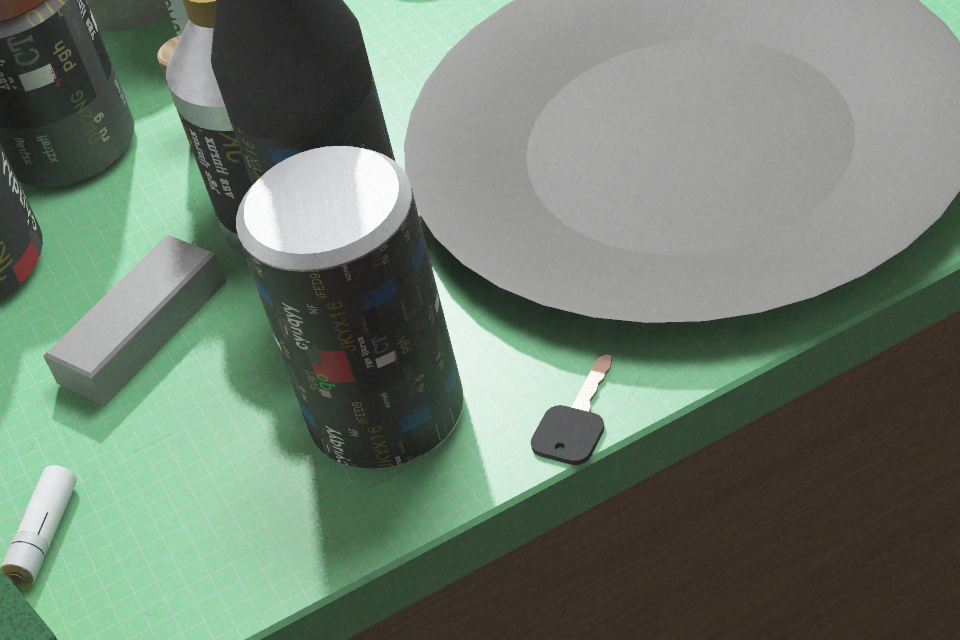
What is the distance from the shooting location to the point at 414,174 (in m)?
0.781

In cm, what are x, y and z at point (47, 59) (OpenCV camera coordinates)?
(-20.1, -12.1, 79.1)

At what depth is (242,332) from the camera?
75.5 centimetres

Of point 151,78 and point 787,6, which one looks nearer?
point 787,6

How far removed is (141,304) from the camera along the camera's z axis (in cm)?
74.7

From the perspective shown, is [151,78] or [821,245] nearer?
[821,245]

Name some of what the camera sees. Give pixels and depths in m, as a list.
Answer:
- battery (38, 525): 0.679 m
- block (135, 319): 0.741 m

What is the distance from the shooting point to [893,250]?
0.698m

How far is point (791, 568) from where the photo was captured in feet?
5.728

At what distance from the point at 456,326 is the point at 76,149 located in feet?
0.735

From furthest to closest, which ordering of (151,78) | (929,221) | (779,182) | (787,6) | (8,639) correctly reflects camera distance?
(151,78), (787,6), (779,182), (929,221), (8,639)

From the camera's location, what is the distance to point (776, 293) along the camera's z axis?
27.35 inches

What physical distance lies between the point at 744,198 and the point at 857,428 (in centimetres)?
115.2

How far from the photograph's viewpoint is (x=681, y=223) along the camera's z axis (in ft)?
2.468

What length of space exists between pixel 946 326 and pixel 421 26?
1.197 metres

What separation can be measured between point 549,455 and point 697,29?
0.892 feet

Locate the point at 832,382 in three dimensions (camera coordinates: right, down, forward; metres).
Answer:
(0.396, 0.070, 1.907)

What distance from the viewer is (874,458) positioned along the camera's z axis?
5.988 feet
